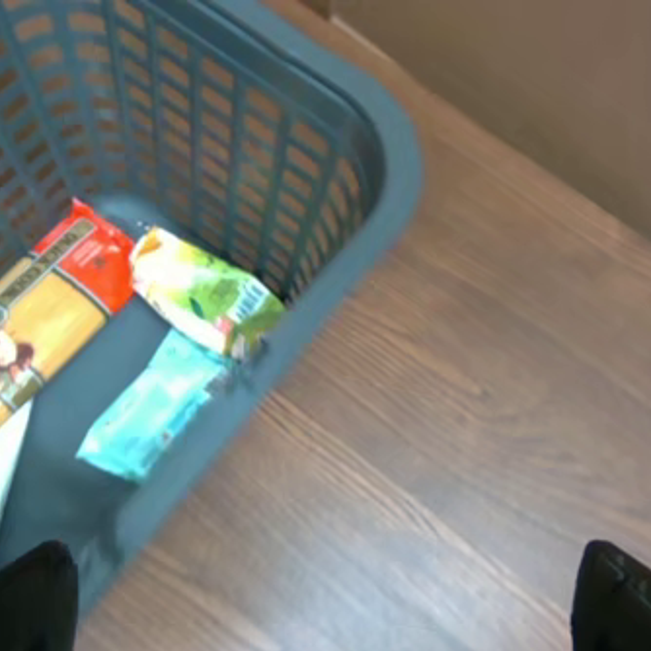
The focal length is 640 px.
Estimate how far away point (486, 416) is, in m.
0.586
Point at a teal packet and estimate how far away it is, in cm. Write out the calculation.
Position in the image: (149, 416)
Opposite edges: (103, 470), (202, 349)
Apparent span = sqrt((202 - 103)^2 + (470 - 349)^2) = 156 px
Actual span: about 12.1 cm
Distance from the camera = focal length * actual span / apparent span = 640 * 12.1 / 156 = 49.6 cm
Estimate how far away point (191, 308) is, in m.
0.511
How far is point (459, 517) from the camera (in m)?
0.551
